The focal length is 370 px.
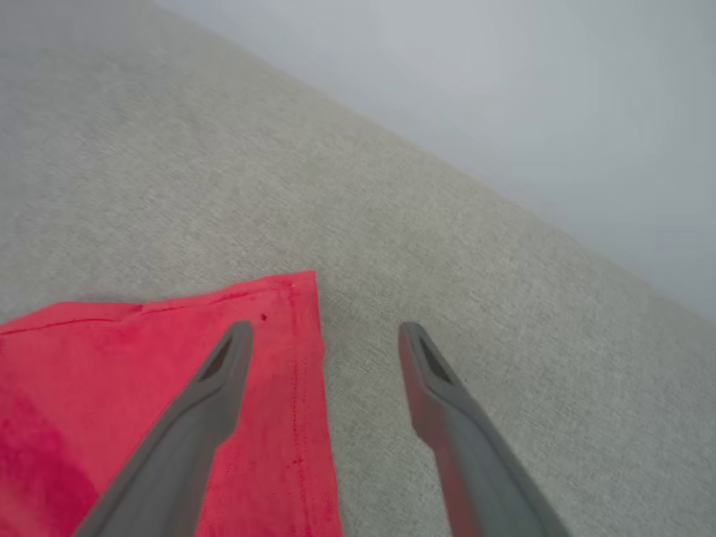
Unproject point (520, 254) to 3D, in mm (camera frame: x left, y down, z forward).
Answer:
(-106, -9, 255)

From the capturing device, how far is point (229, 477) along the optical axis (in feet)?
0.55

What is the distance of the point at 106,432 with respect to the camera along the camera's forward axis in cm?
15.6

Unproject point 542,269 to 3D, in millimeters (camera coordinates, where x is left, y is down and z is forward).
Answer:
(-120, 1, 254)

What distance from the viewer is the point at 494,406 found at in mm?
206

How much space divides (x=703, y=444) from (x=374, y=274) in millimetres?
219

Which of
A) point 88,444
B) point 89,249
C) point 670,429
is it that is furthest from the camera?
point 670,429

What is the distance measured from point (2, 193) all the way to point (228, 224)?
0.442ft

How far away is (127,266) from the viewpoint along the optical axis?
19.2 cm

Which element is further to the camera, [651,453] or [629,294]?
[629,294]

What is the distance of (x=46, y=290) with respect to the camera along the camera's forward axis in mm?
180

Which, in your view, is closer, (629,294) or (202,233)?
(202,233)

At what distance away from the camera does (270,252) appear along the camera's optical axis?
0.21 metres

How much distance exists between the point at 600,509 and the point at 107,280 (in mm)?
286

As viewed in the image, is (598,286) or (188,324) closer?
(188,324)

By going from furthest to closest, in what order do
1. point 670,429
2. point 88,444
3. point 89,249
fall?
point 670,429 > point 89,249 > point 88,444

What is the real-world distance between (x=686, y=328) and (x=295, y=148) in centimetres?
29.0

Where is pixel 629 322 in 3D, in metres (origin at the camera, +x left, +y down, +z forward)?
(-0.174, 0.035, 0.253)

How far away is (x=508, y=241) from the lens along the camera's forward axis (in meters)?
0.26

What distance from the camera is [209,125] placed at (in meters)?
0.24

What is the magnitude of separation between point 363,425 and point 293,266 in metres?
0.09

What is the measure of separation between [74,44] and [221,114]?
133mm

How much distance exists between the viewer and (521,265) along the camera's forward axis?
9.89 inches
